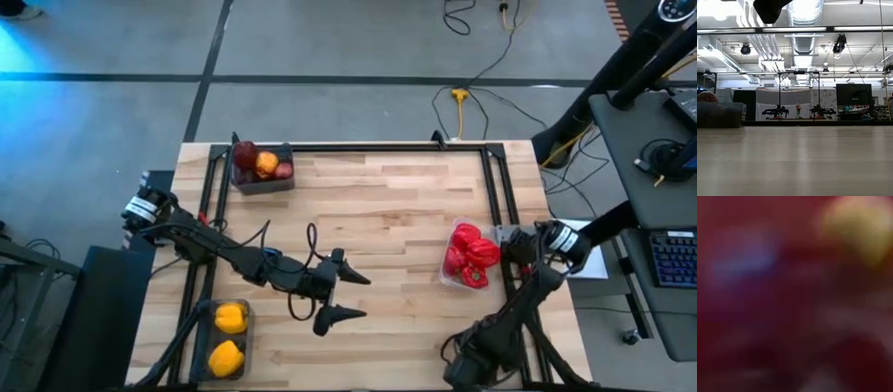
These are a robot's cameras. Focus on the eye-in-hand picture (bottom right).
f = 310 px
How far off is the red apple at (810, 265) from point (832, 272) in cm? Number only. 0.6
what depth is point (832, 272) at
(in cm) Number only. 8.6
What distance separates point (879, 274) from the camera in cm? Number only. 8.8
